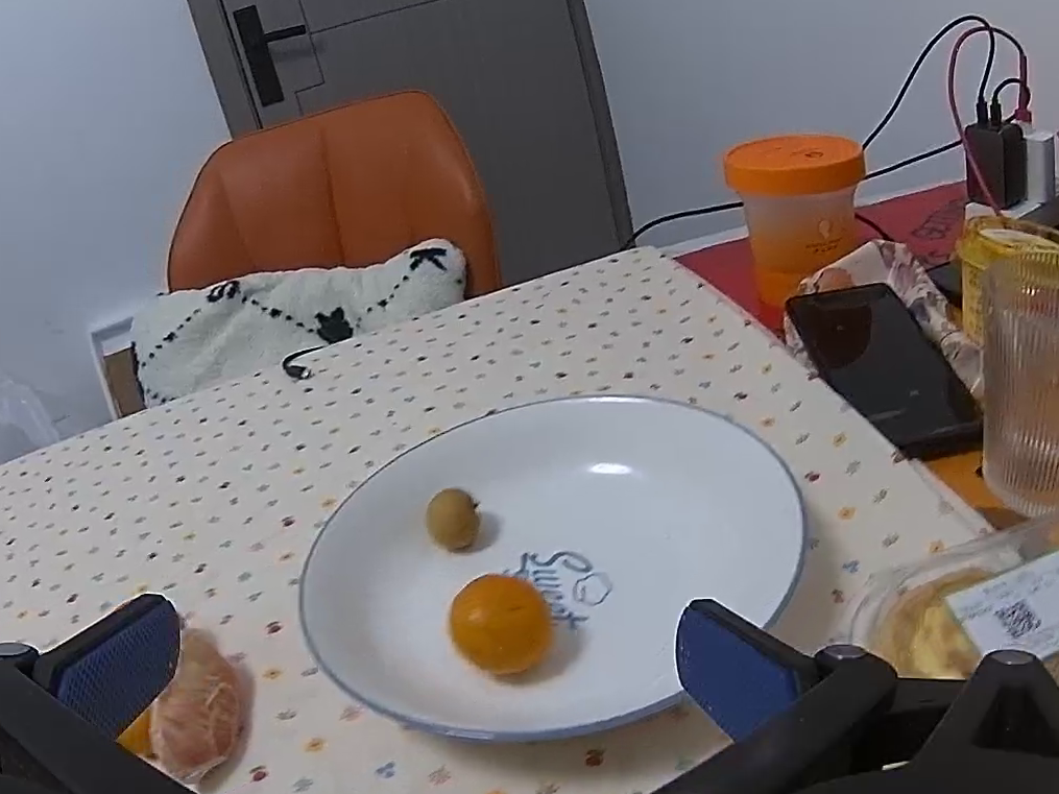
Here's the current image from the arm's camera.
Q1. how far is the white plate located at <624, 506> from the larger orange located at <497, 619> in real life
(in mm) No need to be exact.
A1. about 102 mm

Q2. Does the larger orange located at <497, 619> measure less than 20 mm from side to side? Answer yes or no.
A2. no

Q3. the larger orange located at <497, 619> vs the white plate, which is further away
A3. the white plate

